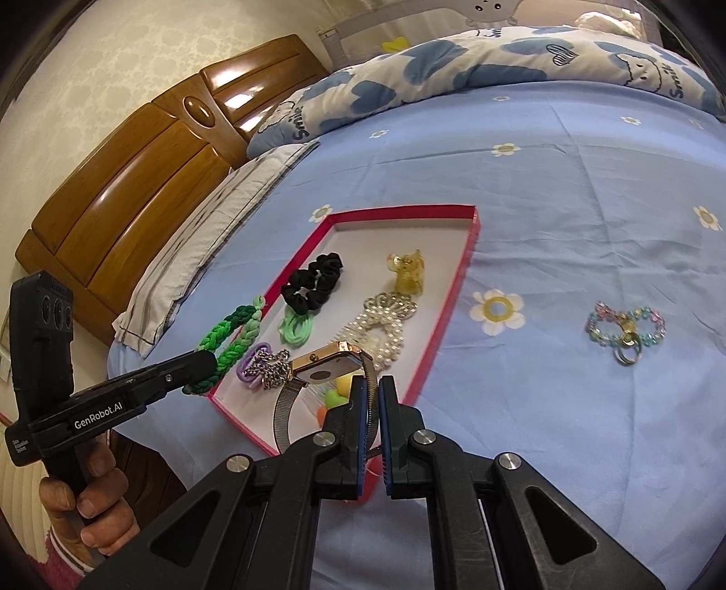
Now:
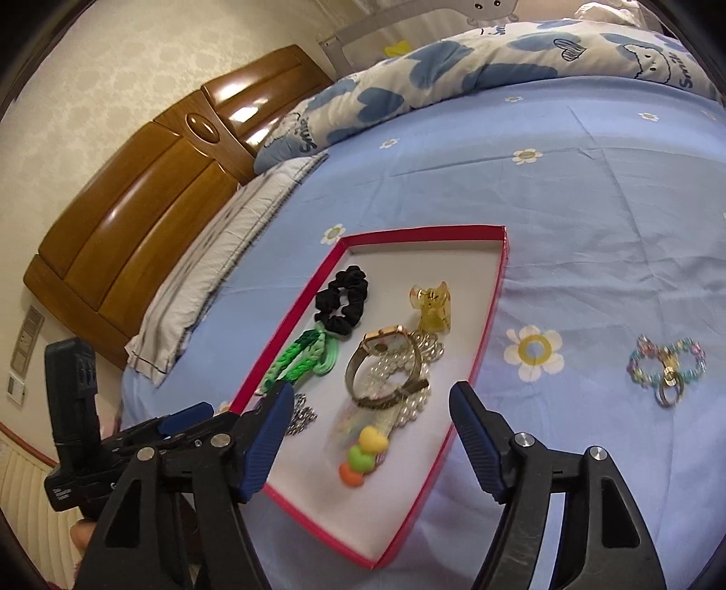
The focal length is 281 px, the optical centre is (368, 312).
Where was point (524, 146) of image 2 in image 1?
[504, 140]
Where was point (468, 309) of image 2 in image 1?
[439, 275]
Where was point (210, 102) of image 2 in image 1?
[208, 86]
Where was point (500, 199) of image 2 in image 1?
[476, 185]
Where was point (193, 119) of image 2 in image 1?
[190, 102]
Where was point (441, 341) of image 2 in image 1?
[414, 301]
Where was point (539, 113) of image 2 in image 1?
[523, 112]
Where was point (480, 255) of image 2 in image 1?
[452, 231]
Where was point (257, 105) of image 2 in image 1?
[253, 92]
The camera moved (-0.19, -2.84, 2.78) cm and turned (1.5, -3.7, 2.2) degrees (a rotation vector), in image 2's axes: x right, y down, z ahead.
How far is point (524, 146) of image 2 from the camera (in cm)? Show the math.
In image 1: (504, 140)
Lens distortion: too large to triangulate
Depth ≈ 31.9 cm
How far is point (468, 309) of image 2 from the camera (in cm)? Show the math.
In image 1: (439, 275)
Lens distortion: small
With the camera's turn undone = (439, 275) rotated by (-1.5, 3.7, -2.2) degrees = (457, 279)
Disparity in y = 279 - 309 = -30 px
Pixels from centre = 279 - 312 = -33 px
Depth = (focal length * move down - pixels from centre * move ahead) / disparity = (281 * (-2.84) - (-33) * 2.78) / (-30) = (-798.04 - (-91.74)) / (-30) = -706.3 / (-30) = 23.5 cm
